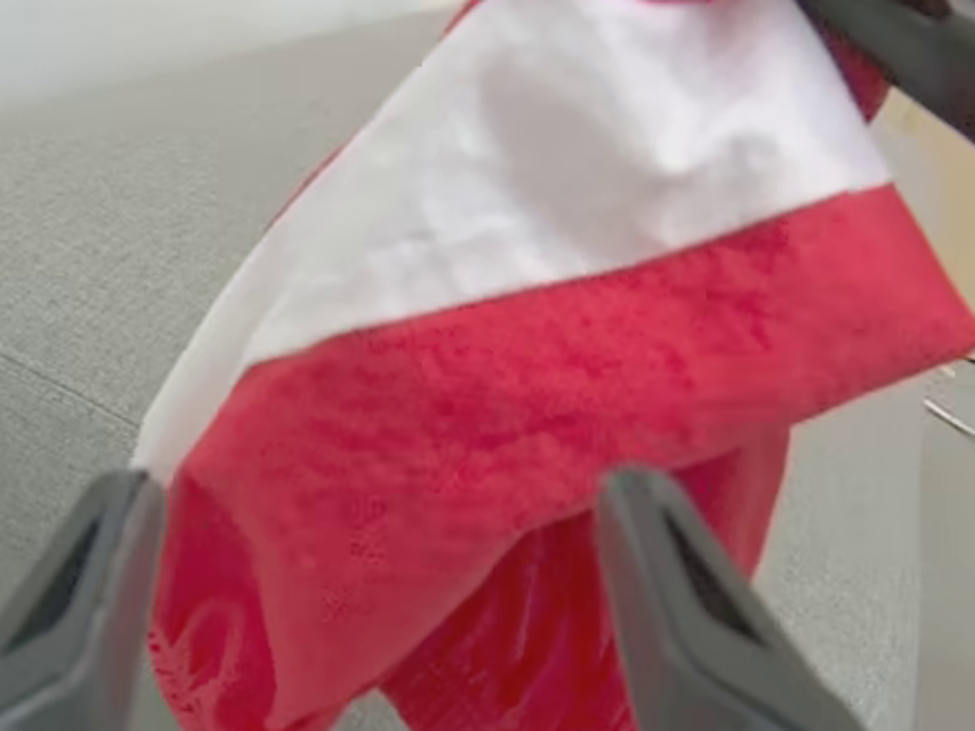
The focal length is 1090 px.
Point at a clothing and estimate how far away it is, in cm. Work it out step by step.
Position in the image: (591, 272)
Edge pixels: (440, 45), (934, 365)
Span in the image = √((934 − 440)² + (365 − 45)²) = 589 px
Physical span ≈ 8.3 cm
Distance = focal length × physical span / span in the image = 1090 × 8.3 / 589 = 15.4 cm
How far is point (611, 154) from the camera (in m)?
0.147
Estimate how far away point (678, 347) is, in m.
0.148
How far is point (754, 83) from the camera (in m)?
0.153
